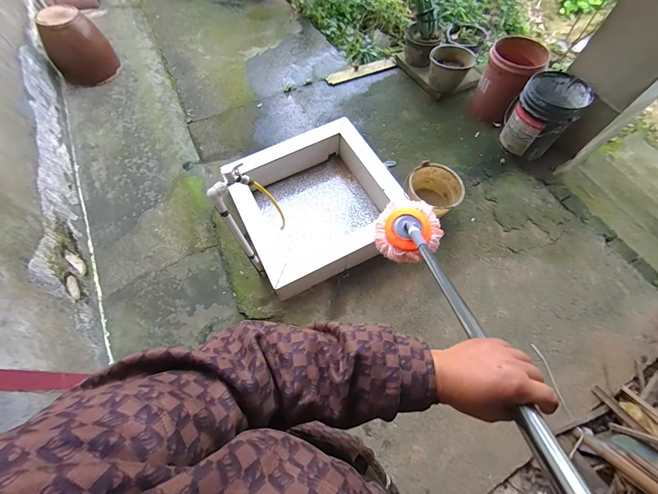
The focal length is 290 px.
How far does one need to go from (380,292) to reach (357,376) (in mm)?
1157

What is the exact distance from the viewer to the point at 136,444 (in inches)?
6.67

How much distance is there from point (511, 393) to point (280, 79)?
2367 millimetres

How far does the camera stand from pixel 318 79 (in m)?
2.18

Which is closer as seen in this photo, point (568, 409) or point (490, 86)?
point (568, 409)

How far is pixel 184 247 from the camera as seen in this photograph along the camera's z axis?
145.3 cm

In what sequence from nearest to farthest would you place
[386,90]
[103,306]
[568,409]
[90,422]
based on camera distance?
[90,422]
[568,409]
[103,306]
[386,90]

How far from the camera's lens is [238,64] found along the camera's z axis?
2.25m

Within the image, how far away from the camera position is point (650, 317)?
4.479 ft

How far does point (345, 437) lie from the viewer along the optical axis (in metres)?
0.39

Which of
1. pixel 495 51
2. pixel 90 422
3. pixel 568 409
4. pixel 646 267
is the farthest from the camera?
pixel 495 51

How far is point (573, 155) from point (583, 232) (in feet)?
1.58

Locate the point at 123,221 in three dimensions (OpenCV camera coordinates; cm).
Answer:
(-107.5, -13.2, 153.9)

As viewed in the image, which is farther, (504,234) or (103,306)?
(504,234)

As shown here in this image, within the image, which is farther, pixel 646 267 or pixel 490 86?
pixel 490 86

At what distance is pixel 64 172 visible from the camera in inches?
60.82

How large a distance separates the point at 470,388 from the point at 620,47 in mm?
1974

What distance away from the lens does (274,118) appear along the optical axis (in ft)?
6.46

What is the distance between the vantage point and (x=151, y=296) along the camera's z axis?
53.36 inches

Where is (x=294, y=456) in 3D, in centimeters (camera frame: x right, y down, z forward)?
(-2.5, 14.8, 20.8)

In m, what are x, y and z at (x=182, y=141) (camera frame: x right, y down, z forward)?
(-0.917, -0.661, 1.839)

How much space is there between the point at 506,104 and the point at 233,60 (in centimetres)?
195.7

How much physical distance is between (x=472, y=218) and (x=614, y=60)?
979mm
